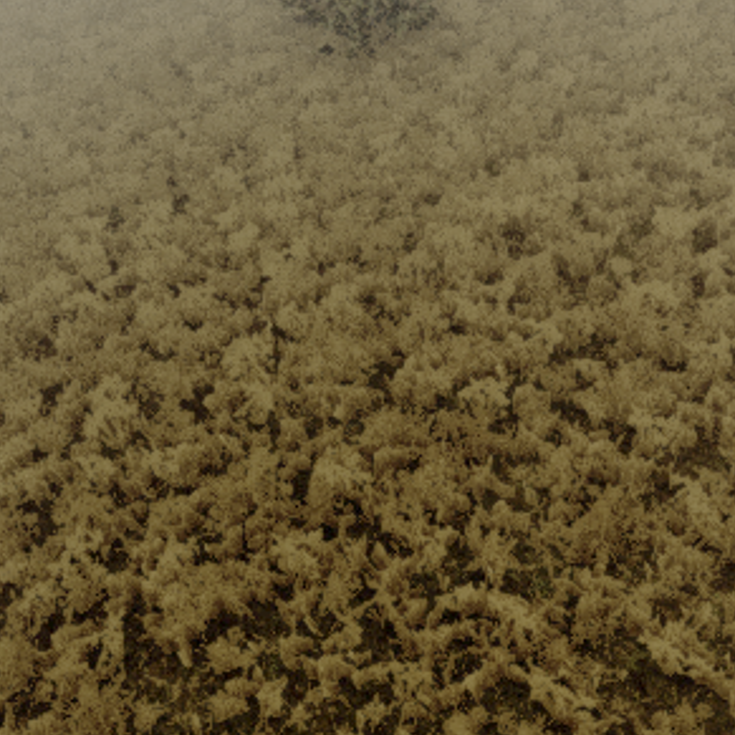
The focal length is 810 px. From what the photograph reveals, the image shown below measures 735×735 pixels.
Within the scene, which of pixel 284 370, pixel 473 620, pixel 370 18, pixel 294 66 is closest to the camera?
pixel 473 620

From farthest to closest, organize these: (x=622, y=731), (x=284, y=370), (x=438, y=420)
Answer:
(x=284, y=370), (x=438, y=420), (x=622, y=731)

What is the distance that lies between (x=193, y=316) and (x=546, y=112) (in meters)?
6.78

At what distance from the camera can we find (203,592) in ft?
26.8

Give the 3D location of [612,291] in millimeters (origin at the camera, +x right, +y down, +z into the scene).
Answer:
(3089, -1051, 10536)

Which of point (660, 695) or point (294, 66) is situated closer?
point (660, 695)

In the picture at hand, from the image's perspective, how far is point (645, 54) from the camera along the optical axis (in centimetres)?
1448

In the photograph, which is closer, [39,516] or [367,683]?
[367,683]

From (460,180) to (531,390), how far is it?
454 centimetres

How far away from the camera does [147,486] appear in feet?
30.9

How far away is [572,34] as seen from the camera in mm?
15134

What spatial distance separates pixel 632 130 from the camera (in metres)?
12.8

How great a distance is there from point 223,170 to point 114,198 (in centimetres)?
199

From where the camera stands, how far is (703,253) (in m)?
10.9

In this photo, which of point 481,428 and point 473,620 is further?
point 481,428

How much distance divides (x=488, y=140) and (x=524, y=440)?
5.80m

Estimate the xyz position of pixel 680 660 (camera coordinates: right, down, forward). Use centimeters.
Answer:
(257, 235, 746)

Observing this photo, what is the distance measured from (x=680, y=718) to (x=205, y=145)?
1101 centimetres

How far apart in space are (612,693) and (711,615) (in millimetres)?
1060

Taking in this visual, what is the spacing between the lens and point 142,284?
11.9 m

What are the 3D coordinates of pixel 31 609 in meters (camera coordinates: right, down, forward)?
(-3.41, 2.36, 8.41)

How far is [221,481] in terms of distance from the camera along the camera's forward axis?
27.5 feet

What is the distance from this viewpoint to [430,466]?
8768mm
